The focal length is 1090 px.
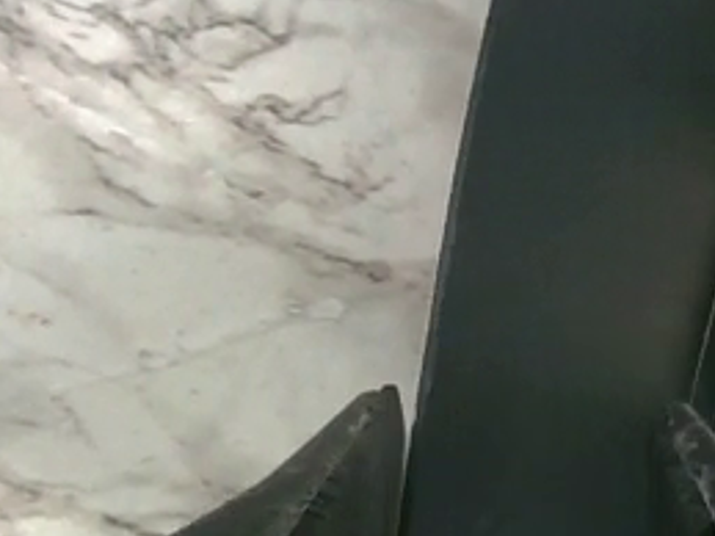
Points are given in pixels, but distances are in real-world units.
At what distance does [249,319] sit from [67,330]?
53mm

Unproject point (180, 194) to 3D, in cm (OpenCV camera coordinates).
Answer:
(-5.3, -2.3, 35.3)

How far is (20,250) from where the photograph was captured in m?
0.348

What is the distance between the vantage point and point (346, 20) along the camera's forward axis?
36.2 centimetres

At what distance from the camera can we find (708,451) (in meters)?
0.116

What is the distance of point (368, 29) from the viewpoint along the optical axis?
362 millimetres

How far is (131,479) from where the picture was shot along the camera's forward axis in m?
0.346

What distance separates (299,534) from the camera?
0.327ft

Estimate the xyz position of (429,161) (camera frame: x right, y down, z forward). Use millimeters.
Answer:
(24, -35, 360)

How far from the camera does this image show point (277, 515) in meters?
0.106

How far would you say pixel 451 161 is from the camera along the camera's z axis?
36.1cm

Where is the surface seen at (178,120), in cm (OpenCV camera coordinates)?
(-5.4, -4.6, 35.5)

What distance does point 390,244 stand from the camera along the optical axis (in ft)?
1.173

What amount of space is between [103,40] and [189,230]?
6.4 cm

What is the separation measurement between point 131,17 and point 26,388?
0.384 ft
